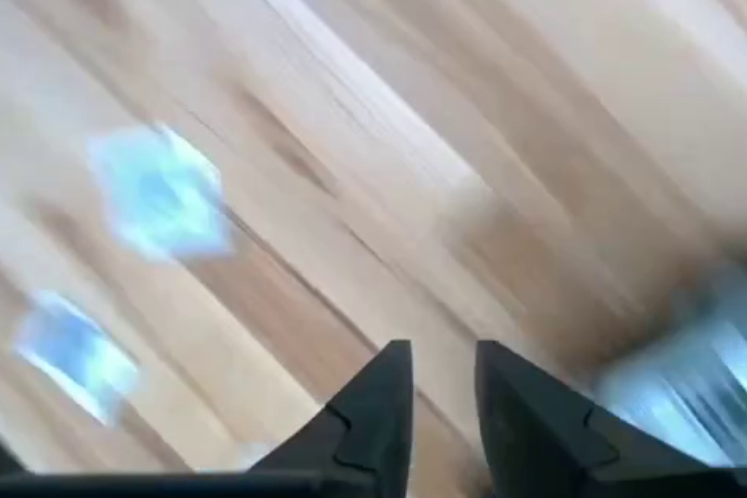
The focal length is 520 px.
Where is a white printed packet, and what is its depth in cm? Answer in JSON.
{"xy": [159, 180], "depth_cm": 25.0}
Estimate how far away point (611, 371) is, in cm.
20.5
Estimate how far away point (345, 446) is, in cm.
6.3
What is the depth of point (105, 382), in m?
0.287
